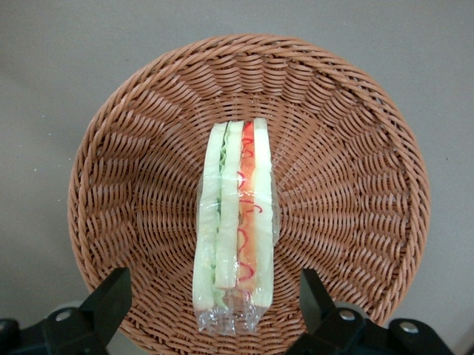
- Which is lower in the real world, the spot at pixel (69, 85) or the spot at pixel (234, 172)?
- The one that's lower is the spot at pixel (69, 85).
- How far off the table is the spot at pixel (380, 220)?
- Relative to the table, the height of the spot at pixel (380, 220) is 1.3 in.
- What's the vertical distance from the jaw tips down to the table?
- To bring its tips level with the table, the hand must descend 5.0 in.
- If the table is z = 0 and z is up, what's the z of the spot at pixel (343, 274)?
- Measured up from the table, the spot at pixel (343, 274) is at 0.8 in.
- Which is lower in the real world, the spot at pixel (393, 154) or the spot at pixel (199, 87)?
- Of the spot at pixel (393, 154) and the spot at pixel (199, 87), the spot at pixel (199, 87) is lower.
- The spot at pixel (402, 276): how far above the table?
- The spot at pixel (402, 276) is 2.4 in above the table.
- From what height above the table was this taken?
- The lens's height over the table is 11.0 in.
